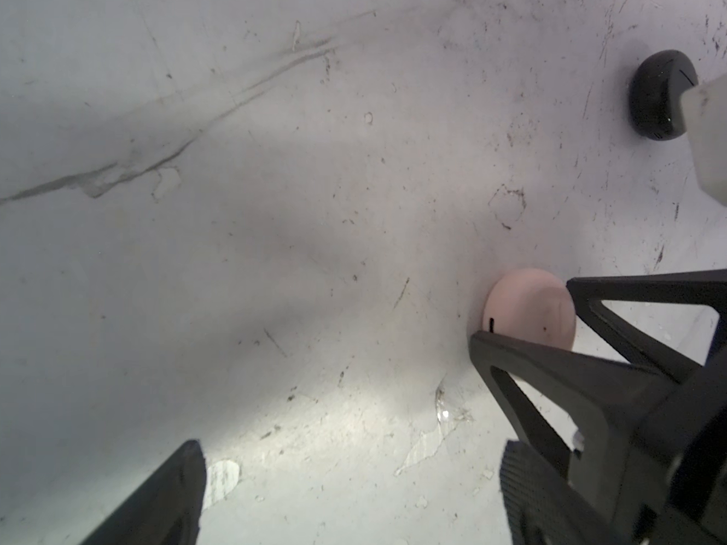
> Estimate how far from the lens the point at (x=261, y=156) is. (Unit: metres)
0.125 m
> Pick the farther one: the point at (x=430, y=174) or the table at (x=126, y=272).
the point at (x=430, y=174)
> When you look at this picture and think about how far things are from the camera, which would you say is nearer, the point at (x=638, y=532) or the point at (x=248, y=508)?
the point at (x=638, y=532)
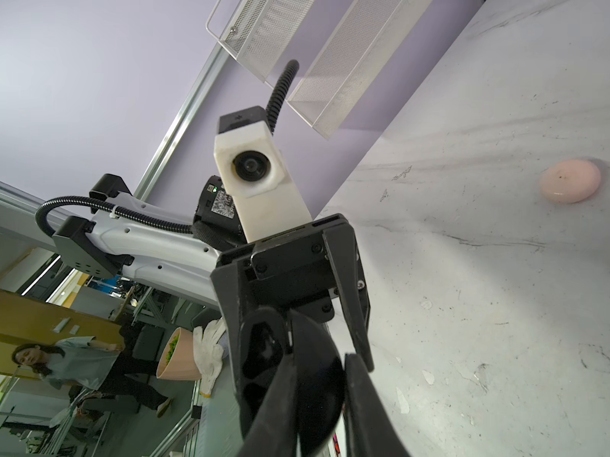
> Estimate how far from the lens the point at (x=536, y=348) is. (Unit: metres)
0.241 m
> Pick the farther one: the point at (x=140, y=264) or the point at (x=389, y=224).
the point at (x=389, y=224)
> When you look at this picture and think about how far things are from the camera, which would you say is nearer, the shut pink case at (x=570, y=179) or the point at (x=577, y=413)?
the point at (x=577, y=413)
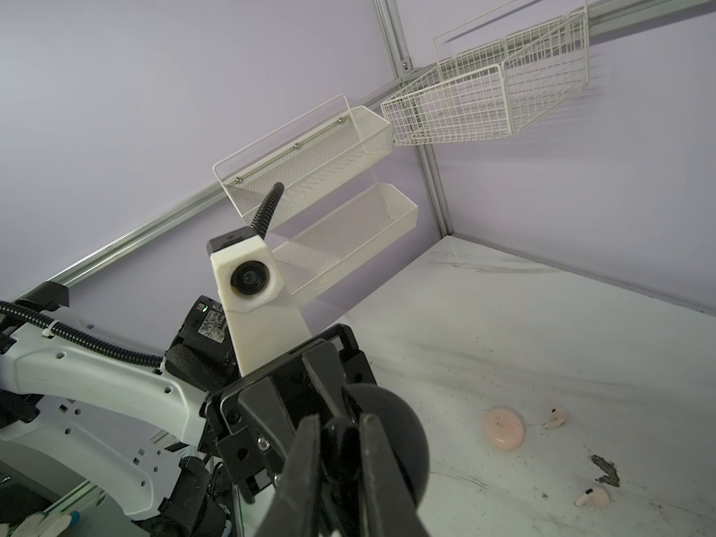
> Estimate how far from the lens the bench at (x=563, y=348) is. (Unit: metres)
0.495 m
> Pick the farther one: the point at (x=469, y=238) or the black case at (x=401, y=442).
the point at (x=469, y=238)
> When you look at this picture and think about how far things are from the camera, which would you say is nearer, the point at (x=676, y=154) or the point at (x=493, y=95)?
the point at (x=676, y=154)
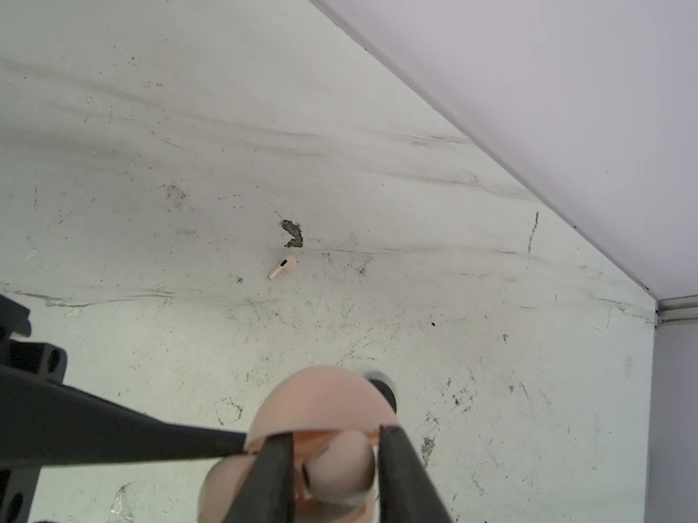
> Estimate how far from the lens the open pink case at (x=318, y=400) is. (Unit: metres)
0.101 m
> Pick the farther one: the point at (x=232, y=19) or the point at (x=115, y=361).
the point at (x=232, y=19)
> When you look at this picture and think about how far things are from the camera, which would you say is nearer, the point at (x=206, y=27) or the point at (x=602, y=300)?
the point at (x=206, y=27)
